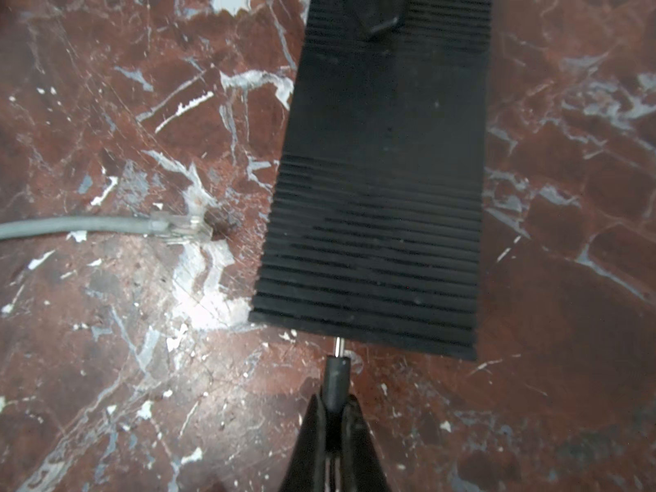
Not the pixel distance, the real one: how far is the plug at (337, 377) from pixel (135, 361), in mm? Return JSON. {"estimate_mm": 99}
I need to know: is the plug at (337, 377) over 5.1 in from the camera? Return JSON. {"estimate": false}
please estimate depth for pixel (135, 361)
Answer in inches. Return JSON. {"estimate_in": 4.9}
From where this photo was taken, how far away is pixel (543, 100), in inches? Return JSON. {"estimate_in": 5.0}
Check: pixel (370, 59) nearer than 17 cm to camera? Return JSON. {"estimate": true}
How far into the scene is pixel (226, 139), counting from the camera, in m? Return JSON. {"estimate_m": 0.130}
